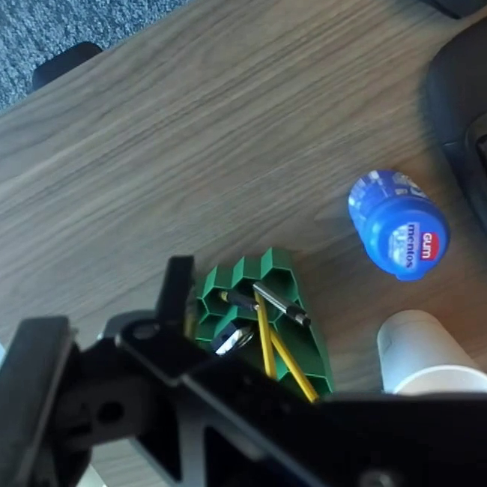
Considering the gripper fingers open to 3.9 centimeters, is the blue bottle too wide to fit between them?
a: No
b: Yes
b
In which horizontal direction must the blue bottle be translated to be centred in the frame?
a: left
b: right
a
